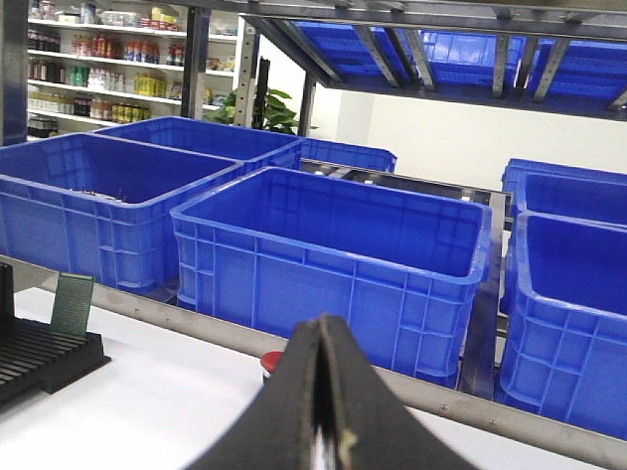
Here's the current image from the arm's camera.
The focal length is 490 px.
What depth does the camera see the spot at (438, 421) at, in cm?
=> around 59.6 cm
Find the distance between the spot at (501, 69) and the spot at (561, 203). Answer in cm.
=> around 95.5 cm
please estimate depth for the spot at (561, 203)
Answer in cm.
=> around 105.6 cm
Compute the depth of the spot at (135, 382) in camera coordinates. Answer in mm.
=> around 598 mm
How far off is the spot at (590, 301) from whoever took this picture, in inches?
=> around 31.4 in
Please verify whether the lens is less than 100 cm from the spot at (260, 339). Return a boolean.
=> true
